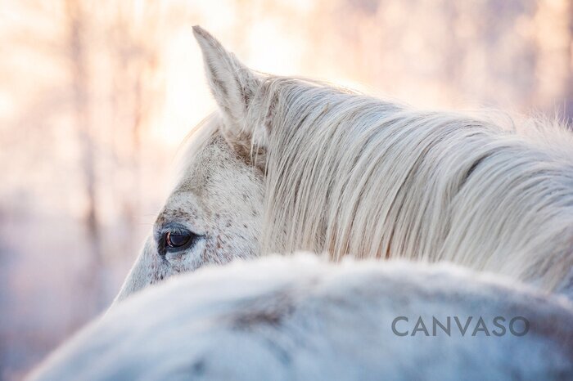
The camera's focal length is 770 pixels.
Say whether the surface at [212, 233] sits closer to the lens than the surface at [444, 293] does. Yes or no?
no
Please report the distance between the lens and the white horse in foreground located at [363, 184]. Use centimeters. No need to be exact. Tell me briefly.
Roughly 108 centimeters.
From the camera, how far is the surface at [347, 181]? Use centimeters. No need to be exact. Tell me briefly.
That's 111 centimeters.
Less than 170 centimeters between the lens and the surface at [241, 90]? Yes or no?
yes
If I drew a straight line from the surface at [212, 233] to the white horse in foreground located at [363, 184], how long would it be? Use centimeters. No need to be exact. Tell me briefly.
Somewhere around 27 centimeters.
